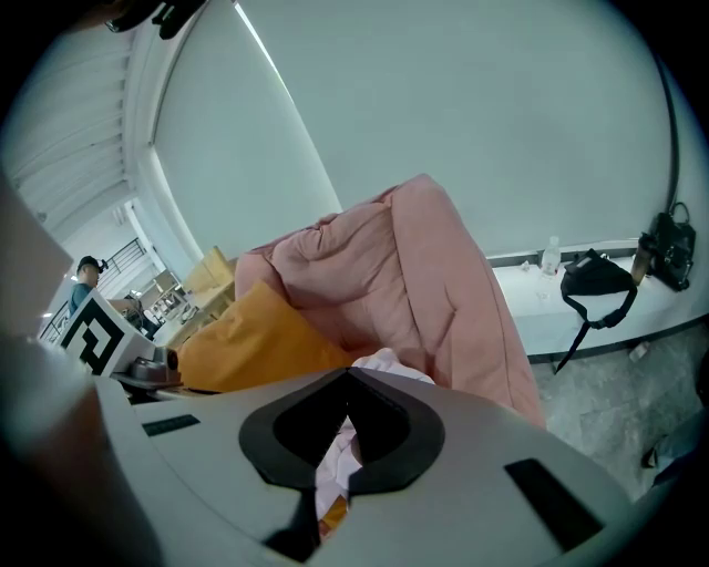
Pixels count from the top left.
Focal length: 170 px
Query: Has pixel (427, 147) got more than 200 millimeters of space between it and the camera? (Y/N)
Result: Y.
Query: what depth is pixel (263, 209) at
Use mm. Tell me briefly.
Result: The range from the camera to pixel (263, 209) is 856 millimeters.
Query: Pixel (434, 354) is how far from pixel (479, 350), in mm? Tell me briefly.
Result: The real-world distance between pixel (479, 350) and pixel (434, 354) is approximately 139 millimeters.
